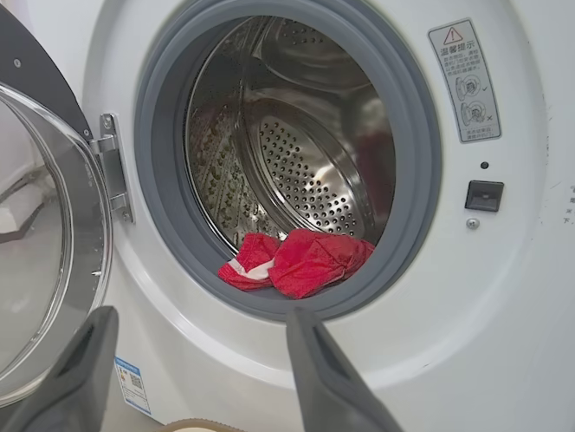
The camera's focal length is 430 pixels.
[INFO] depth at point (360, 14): 351 mm
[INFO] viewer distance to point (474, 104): 337 mm
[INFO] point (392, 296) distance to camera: 408 mm
